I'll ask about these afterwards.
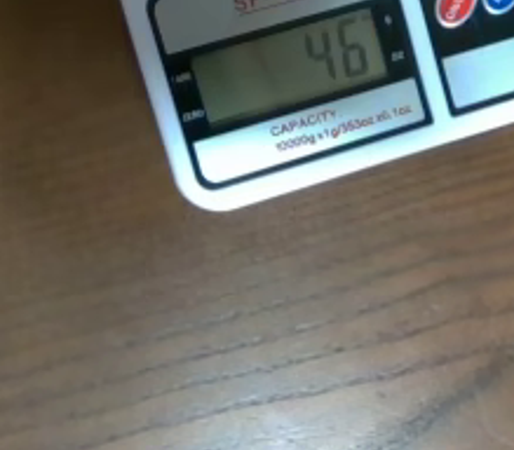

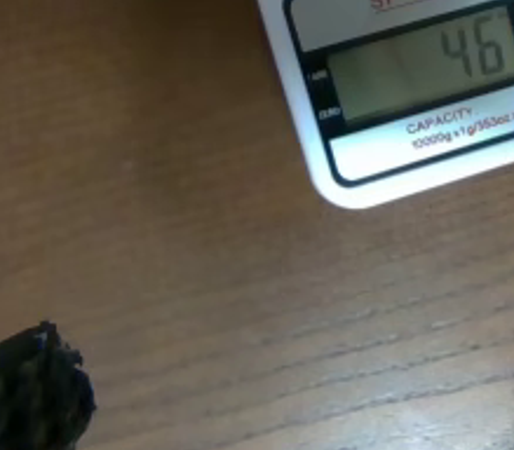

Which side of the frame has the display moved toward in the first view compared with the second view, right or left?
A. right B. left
B.
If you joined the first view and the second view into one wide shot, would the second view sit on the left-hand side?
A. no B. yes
B.
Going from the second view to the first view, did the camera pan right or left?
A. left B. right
B.
